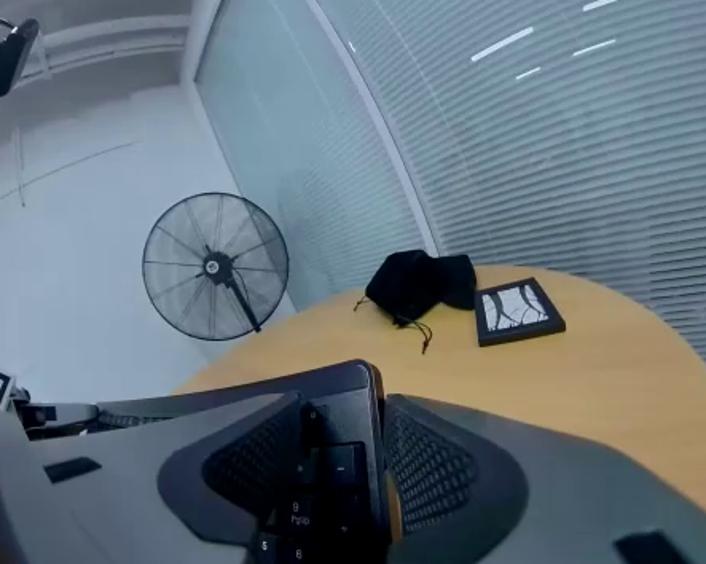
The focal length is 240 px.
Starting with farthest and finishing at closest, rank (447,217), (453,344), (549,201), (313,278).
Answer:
(313,278)
(447,217)
(549,201)
(453,344)

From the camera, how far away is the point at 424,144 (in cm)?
58.6

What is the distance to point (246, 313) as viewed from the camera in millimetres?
1228

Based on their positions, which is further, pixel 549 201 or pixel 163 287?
pixel 163 287

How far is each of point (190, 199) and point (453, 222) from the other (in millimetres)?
1187

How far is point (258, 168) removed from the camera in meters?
1.140

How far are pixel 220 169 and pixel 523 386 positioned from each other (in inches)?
71.42

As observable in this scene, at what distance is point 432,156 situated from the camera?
1.935ft

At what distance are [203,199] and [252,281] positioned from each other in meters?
0.485

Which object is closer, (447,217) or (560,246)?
(560,246)

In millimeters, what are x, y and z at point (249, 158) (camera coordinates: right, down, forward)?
(-563, -669, 1160)

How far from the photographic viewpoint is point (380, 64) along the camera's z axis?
0.536 meters

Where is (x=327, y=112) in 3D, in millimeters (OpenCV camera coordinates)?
(-88, -590, 729)

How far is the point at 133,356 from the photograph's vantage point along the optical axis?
1.074 metres

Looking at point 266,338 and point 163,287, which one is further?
point 163,287

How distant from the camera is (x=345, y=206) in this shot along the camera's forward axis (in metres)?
0.887

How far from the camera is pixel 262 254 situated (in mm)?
1171

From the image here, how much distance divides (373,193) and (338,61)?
18.00 inches

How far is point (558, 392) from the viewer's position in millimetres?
178

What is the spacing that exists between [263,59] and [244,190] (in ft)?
2.449

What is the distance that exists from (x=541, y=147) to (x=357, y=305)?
589 millimetres

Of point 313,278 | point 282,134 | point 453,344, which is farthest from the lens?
point 313,278

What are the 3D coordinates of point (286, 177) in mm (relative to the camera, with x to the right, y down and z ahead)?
(-309, -482, 1037)
